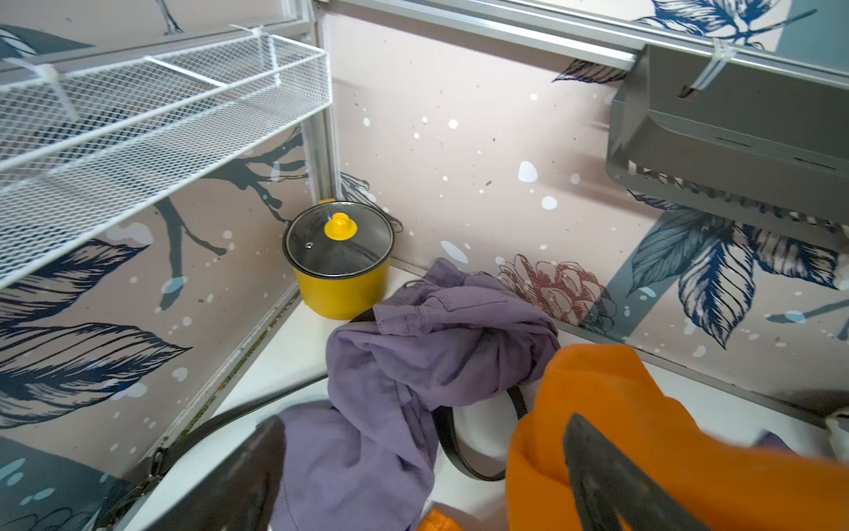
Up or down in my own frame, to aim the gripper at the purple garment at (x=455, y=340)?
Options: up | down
down
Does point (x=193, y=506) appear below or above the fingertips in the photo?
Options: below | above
below
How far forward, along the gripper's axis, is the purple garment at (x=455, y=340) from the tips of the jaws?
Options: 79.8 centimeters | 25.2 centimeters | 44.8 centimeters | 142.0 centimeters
25.2 centimeters
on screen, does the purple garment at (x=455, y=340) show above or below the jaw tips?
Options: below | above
above
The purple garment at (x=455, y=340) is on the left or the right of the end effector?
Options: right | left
right
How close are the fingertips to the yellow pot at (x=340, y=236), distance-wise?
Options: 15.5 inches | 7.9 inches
15.5 inches
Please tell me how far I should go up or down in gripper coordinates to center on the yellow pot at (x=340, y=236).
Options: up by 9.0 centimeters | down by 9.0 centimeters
down by 9.0 centimeters
